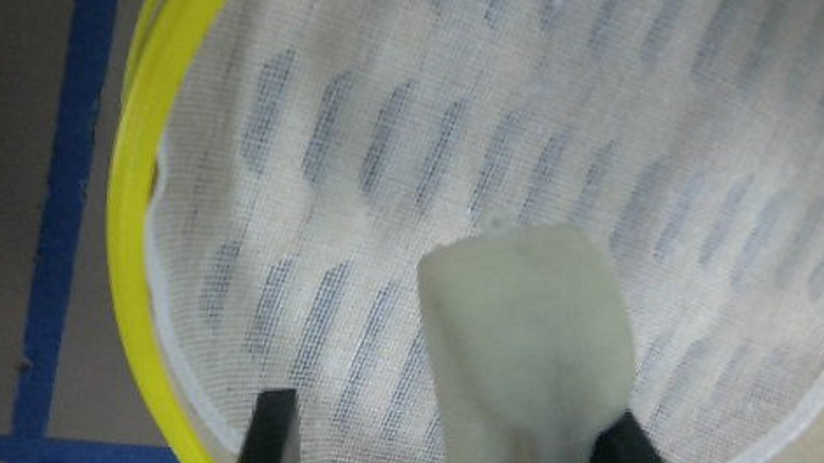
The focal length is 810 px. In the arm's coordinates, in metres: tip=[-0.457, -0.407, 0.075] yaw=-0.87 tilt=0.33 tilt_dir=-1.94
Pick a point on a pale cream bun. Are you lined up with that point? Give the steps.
Pale cream bun: pixel (527, 357)
Where the gripper would land: (436, 432)
Gap right in the picture: about 0.014 m
Gap up in the picture: about 0.025 m
Picture right, in the arm's axes = (cos(yaw), sin(yaw)) = (cos(-0.87), sin(-0.87)) = (0.645, -0.764)
Picture up, in the arm's axes = (-sin(yaw), cos(yaw)) = (0.764, 0.645)
Move = gap right * picture right + gap up * picture up = 0.014 * (0.645, -0.764) + 0.025 * (0.764, 0.645) = (0.028, 0.005) m
New position = tip + move = (-0.457, -0.407) + (0.028, 0.005) = (-0.429, -0.402) m
Length of the move = sqrt(0.028^2 + 0.005^2) = 0.028 m
Lined up (within 0.02 m)? 0.028 >= 0.02, so no
